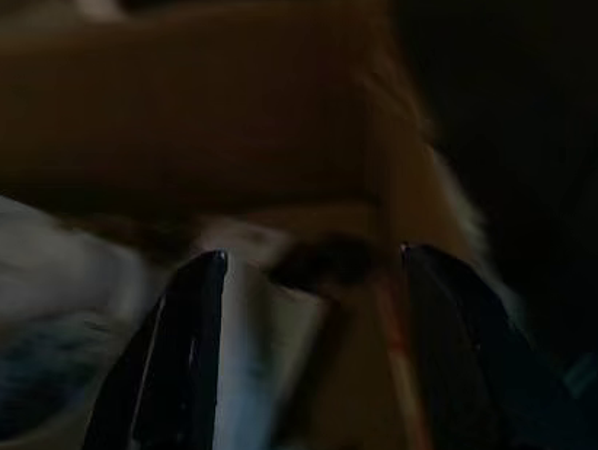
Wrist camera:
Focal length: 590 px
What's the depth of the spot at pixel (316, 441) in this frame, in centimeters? About 33.1 cm
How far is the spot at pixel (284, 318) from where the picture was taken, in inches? About 13.9 in
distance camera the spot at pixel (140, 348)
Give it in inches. About 3.2 in
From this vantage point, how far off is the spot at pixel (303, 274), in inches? About 15.7 in
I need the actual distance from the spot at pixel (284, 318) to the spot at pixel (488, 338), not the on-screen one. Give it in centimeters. About 27.7 cm
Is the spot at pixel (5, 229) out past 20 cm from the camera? Yes
